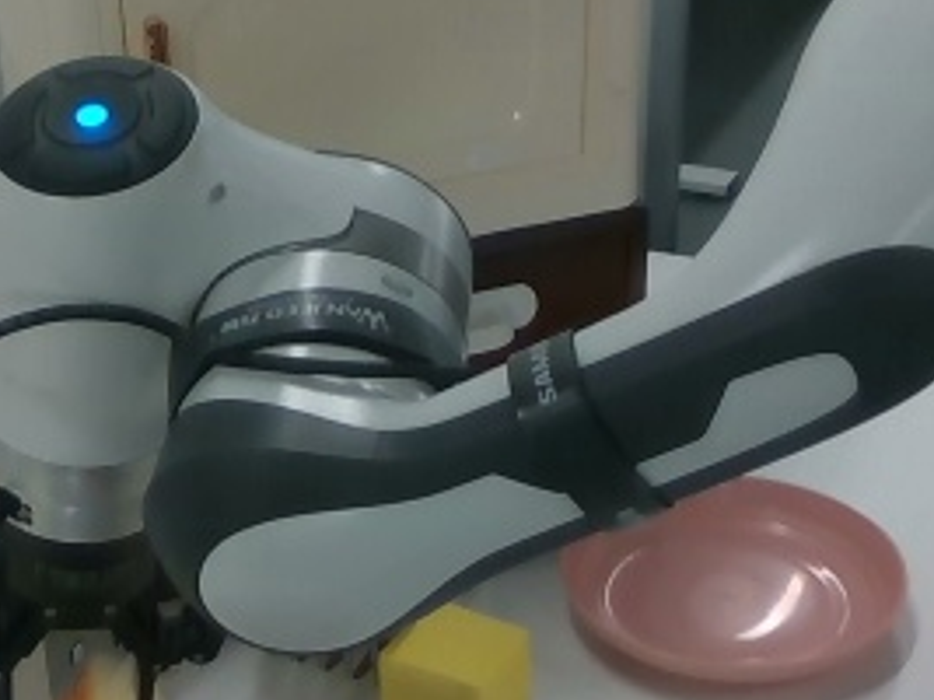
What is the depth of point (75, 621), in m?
0.902
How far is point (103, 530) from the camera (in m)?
0.798
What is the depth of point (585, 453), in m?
0.623
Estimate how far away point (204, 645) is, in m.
0.923
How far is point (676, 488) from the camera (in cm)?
63.6
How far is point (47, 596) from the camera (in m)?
0.845
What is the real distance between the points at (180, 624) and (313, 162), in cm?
28.2
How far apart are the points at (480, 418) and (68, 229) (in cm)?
14.7
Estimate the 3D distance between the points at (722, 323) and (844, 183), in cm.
5.0
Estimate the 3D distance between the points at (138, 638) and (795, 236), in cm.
38.9
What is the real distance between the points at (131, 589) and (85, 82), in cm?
23.0
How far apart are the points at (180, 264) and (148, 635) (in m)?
0.246
